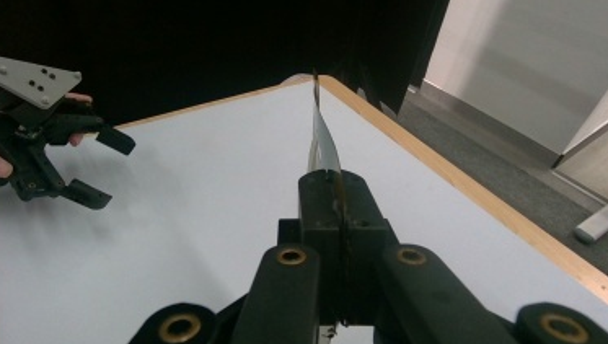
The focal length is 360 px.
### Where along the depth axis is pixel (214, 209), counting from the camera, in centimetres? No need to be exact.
About 41 centimetres

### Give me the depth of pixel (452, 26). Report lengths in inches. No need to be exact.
About 66 inches

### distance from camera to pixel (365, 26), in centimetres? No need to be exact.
About 147 centimetres

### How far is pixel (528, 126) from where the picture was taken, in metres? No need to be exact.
About 1.54 metres

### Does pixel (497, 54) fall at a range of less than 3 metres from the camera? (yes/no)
Yes

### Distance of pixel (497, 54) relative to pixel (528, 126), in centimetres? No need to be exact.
About 34 centimetres

